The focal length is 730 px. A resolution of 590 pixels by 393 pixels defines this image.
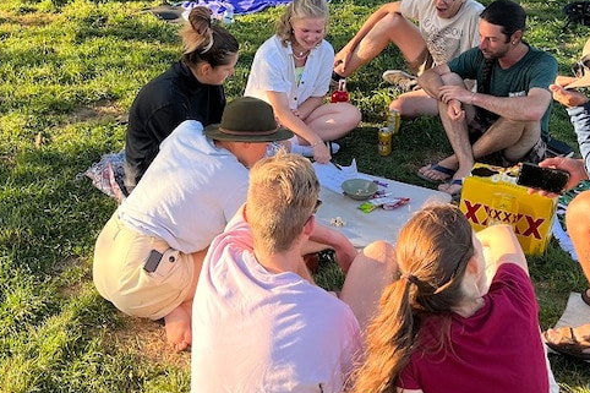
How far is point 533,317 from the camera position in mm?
2271

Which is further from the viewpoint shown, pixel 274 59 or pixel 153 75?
pixel 153 75

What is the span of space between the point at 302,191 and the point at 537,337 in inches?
34.0

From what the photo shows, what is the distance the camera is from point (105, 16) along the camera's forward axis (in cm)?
684

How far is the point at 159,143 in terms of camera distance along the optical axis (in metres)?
3.62

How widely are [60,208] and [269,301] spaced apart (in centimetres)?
229

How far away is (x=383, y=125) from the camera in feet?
17.2

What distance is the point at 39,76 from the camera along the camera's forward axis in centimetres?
566

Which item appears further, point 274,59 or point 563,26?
point 563,26

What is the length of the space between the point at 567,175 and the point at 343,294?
4.96 ft

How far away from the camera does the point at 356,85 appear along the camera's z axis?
5.75m

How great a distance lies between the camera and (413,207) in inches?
166

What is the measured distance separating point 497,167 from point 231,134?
6.80 feet

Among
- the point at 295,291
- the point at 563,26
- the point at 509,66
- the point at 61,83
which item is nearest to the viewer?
the point at 295,291

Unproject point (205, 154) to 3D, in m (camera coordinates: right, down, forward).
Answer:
(-0.37, -0.17, 2.98)

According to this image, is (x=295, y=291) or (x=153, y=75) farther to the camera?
(x=153, y=75)

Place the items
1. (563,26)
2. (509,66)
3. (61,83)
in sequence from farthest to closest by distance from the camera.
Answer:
(563,26), (61,83), (509,66)

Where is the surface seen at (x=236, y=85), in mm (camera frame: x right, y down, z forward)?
(-449, -860, 5615)

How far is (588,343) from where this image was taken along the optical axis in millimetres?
3116

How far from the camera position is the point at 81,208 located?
415 centimetres

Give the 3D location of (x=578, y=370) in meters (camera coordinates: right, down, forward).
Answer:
(1.21, 0.74, 3.17)

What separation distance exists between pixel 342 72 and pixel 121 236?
2.87 m

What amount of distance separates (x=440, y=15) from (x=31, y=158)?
283 centimetres
